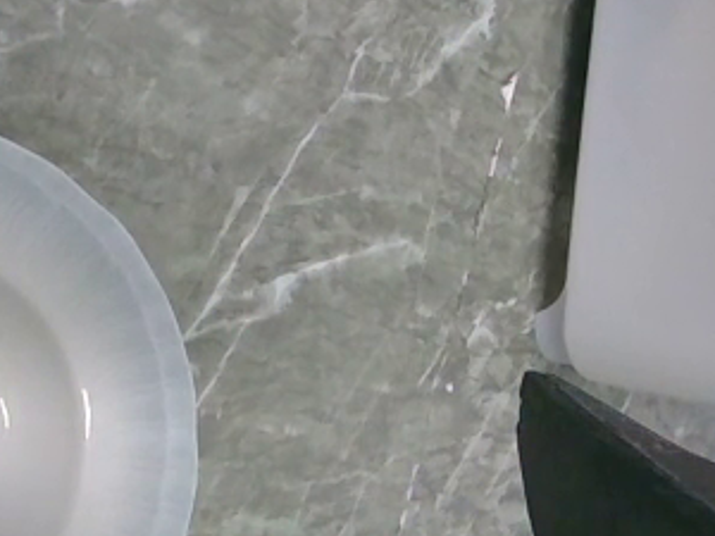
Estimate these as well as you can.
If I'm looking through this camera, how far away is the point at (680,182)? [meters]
0.448
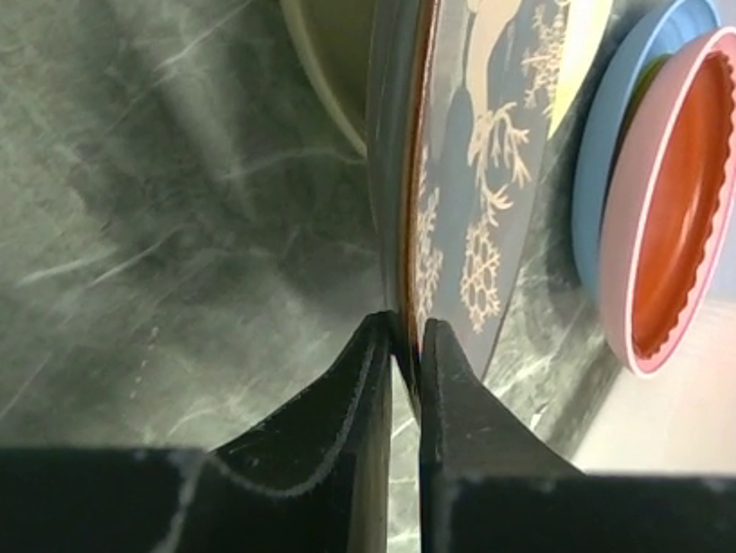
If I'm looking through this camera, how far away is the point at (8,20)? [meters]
0.145
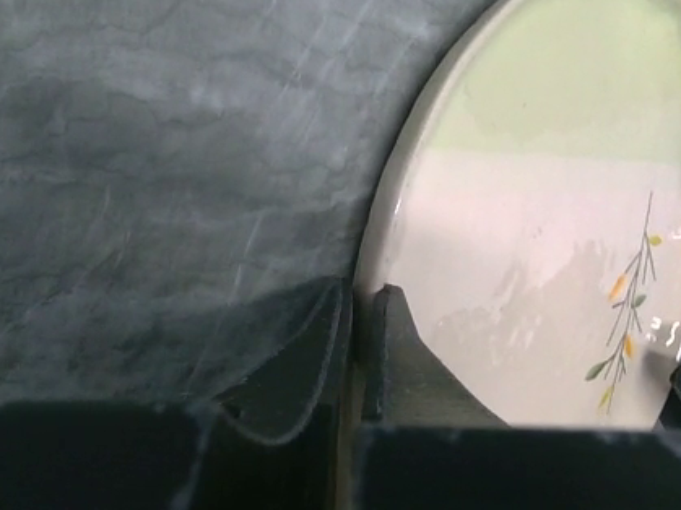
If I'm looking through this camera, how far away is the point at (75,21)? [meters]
0.104
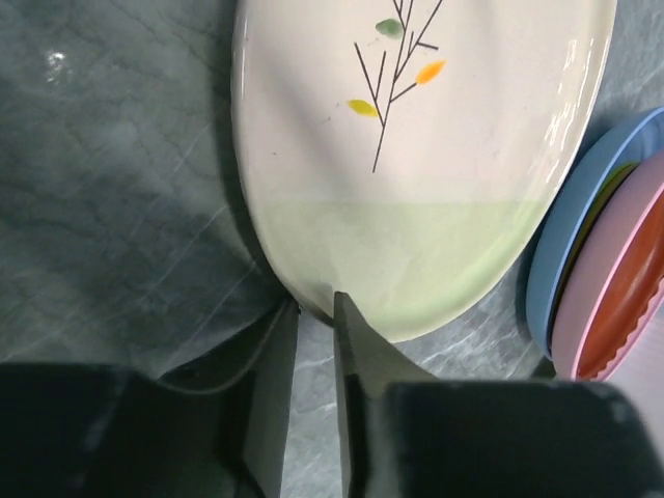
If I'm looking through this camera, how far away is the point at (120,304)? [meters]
0.113
